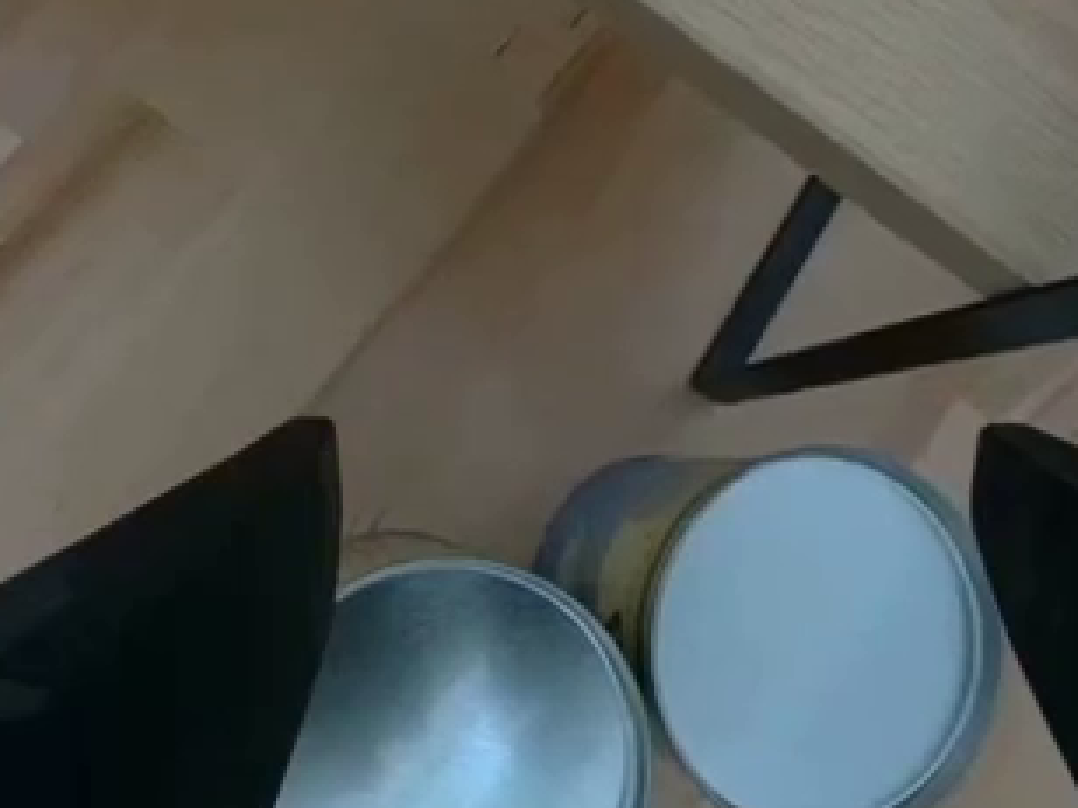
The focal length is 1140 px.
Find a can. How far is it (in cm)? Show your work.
Location: (782, 582)
Endpoints: (656, 719), (947, 505)
Span in pixels = sqrt((947 - 656)^2 + (719 - 505)^2) = 361 px
Real span ≈ 6.7 cm
Distance = focal length * real span / span in pixels = 1140 * 6.7 / 361 = 21.2 cm
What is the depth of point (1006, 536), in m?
0.100
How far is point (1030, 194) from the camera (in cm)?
16.7
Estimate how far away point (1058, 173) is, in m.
0.169
